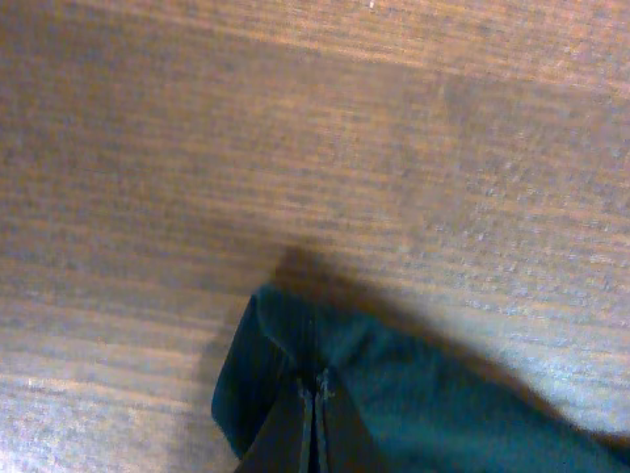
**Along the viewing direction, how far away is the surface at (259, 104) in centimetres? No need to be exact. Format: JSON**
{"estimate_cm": 11}

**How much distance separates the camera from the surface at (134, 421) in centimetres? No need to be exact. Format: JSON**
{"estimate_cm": 12}

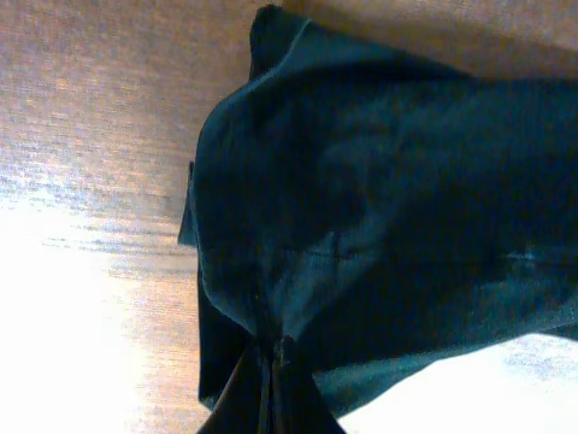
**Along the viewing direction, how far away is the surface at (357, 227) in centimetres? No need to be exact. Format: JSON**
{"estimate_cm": 18}

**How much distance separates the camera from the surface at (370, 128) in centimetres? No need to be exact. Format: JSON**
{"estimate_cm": 17}

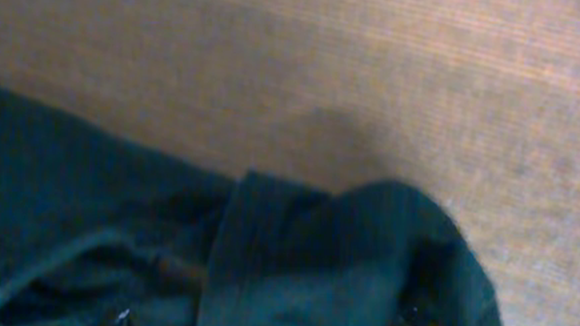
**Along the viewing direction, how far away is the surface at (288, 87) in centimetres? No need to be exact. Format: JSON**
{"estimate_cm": 17}

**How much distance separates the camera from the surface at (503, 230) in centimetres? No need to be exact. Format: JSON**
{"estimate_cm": 16}

